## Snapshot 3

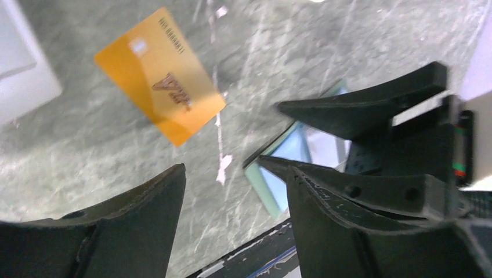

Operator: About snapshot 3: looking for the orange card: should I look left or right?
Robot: Left.
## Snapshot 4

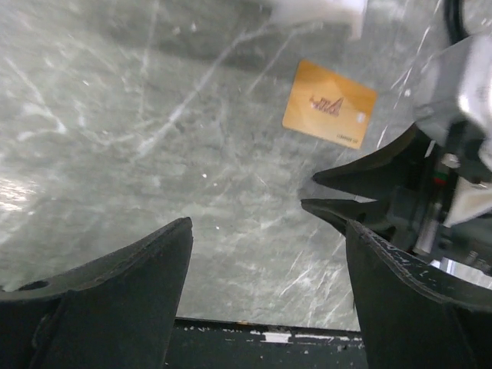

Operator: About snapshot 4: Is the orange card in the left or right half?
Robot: Right.
